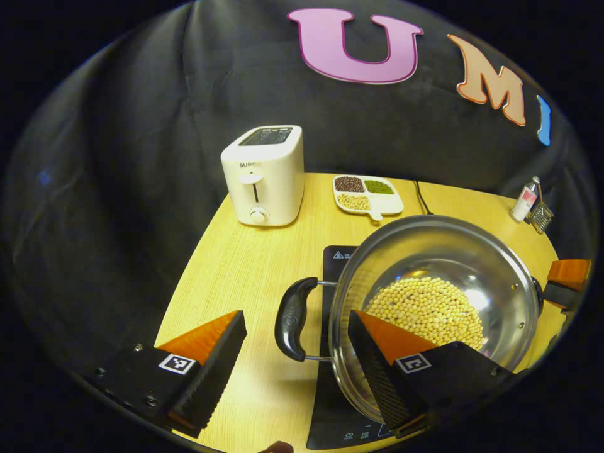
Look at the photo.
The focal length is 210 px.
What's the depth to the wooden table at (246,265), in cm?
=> 28.7
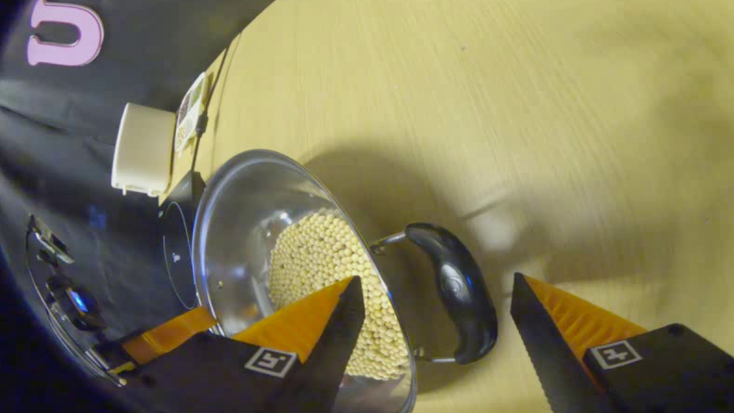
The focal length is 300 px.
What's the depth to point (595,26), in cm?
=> 11.8
